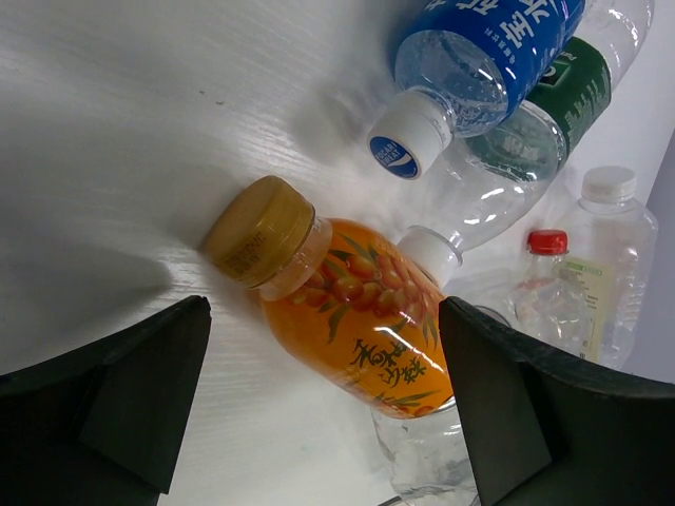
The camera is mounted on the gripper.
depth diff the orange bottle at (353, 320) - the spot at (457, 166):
-9 cm.
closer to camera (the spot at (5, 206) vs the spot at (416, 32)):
The spot at (5, 206).
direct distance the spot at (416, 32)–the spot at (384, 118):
4 cm.
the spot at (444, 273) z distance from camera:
20 cm.
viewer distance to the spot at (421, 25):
17 cm.
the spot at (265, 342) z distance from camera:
20 cm.
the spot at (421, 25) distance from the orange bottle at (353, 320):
12 cm.
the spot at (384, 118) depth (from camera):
17 cm.
